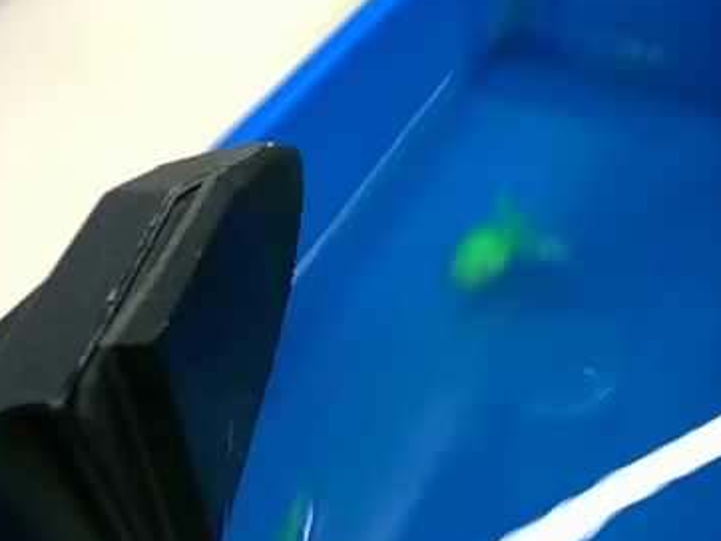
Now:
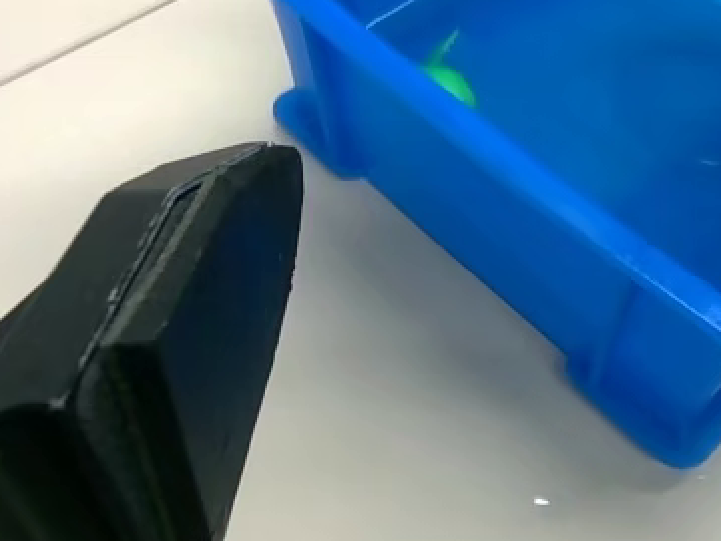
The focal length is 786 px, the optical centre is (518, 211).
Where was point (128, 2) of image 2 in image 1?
out of view
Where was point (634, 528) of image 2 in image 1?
out of view
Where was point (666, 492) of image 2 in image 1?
out of view
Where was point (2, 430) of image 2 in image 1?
on the gripper
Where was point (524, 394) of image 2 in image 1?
out of view
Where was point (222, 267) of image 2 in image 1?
on the gripper
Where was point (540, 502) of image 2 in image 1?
out of view
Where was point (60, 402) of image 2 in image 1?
on the gripper
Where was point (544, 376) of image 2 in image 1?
out of view
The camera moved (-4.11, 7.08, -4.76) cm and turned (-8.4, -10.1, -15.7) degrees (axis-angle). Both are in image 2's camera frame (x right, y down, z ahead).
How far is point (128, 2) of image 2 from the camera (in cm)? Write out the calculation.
In image 1: out of view, so can't triangulate
Estimated depth ≈ 31.6 cm
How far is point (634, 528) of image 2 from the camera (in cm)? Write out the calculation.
In image 1: out of view, so can't triangulate
Estimated depth ≈ 21.2 cm
